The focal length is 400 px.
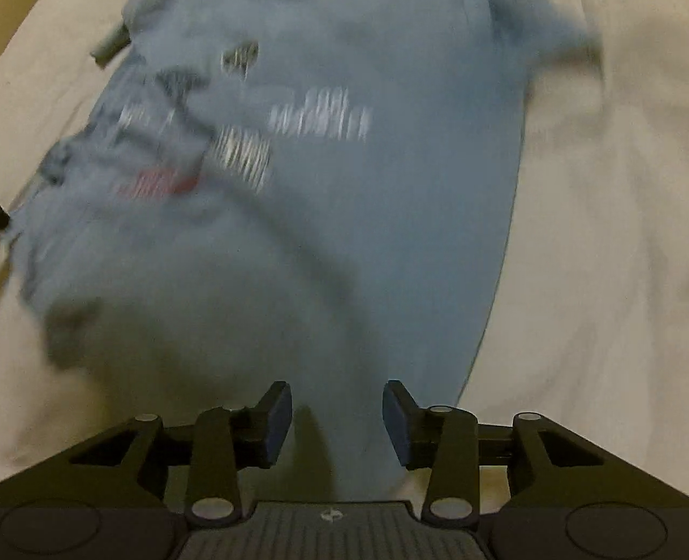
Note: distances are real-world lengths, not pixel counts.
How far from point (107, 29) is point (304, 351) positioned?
1.699 ft

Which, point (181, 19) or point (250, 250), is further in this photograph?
point (181, 19)

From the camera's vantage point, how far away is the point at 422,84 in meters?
0.239

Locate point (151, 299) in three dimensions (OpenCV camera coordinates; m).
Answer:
(-0.117, 0.010, 0.224)

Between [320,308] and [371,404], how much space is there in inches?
2.08

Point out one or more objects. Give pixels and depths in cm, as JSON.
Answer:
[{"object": "white sheet", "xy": [633, 204], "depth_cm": 18.1}]

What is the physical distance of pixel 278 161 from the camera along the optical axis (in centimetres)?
24.5

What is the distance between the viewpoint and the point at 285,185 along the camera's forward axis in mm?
233

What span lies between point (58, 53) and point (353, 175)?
552 mm

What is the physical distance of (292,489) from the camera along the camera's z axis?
0.539ft

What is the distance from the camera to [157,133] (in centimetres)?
29.1

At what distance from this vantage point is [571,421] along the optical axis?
0.482ft

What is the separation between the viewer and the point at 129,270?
0.775ft

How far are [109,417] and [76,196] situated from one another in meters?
0.194

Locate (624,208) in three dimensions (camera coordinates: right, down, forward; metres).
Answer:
(0.155, -0.042, 0.180)

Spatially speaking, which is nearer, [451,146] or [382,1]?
[451,146]

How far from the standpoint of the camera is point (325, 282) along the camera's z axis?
199mm

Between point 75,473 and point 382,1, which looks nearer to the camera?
point 75,473
